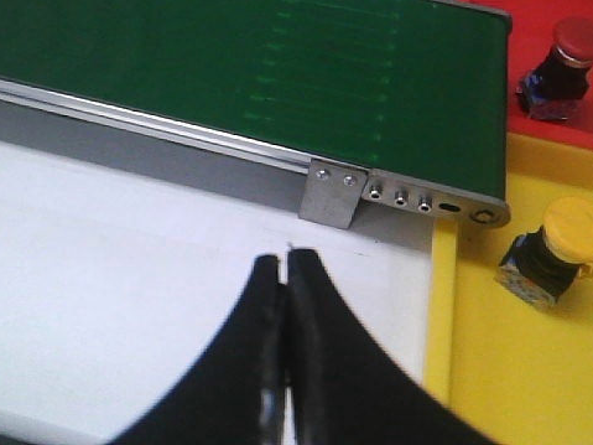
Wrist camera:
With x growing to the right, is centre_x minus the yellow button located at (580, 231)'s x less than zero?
Yes.
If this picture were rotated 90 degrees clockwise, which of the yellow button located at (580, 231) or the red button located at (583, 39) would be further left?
The yellow button.
